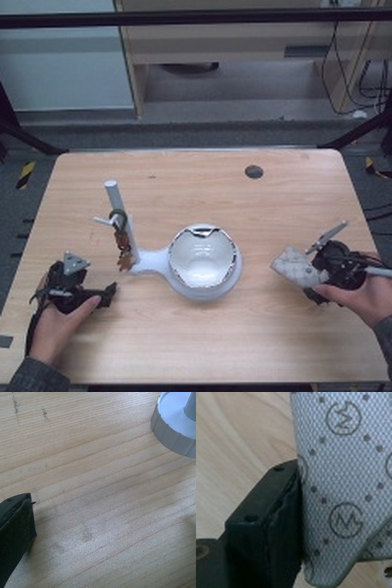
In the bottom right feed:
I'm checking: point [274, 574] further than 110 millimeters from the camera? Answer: No.
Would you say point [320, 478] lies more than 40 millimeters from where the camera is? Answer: Yes.
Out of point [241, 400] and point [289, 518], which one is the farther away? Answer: Point [241, 400].
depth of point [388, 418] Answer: Approx. 77 millimeters.
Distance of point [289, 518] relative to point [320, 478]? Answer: Approx. 12 millimeters.
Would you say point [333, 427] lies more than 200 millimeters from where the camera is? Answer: No.
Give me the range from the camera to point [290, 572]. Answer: Approx. 86 millimeters.
